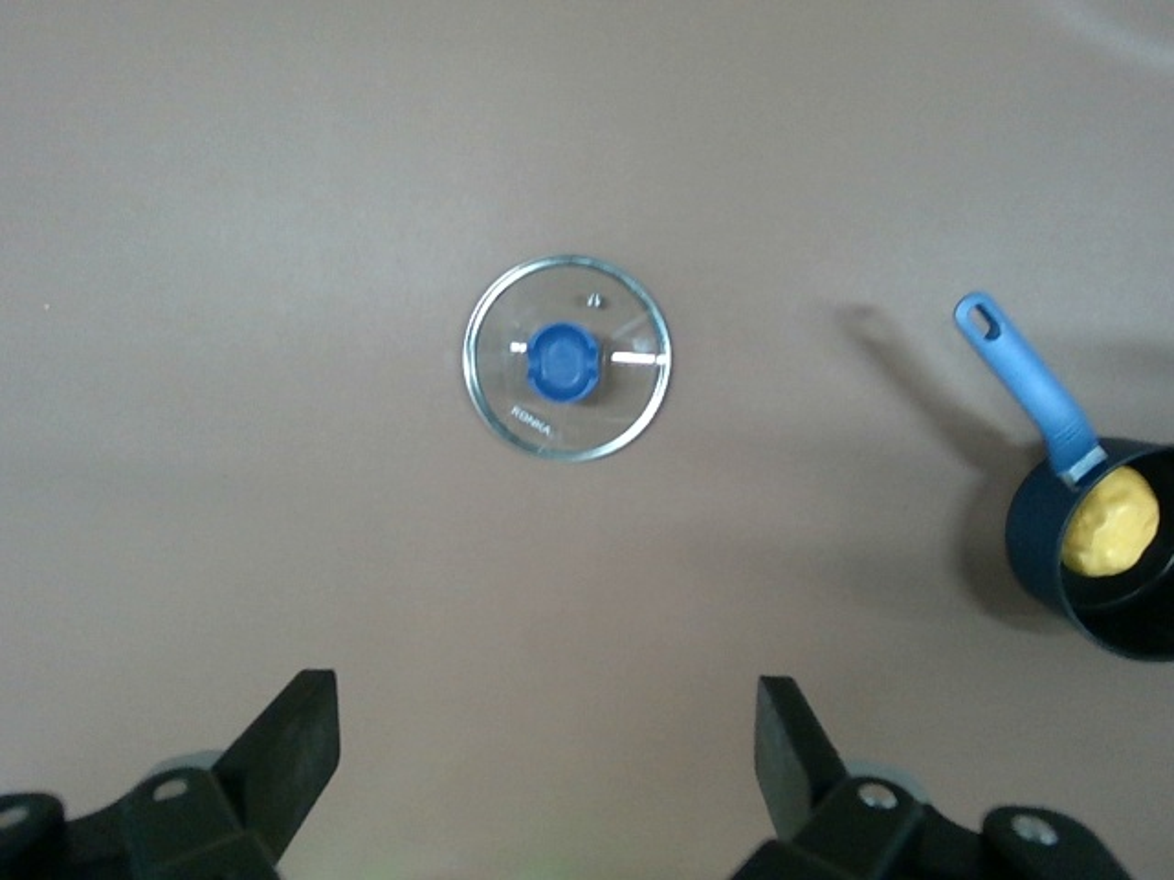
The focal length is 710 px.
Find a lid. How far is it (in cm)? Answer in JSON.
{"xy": [567, 360], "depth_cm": 54.6}
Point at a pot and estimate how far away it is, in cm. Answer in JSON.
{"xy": [1037, 550], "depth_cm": 55.8}
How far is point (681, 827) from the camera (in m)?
0.66
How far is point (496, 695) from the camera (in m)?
0.65
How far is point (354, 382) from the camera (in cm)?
60.9
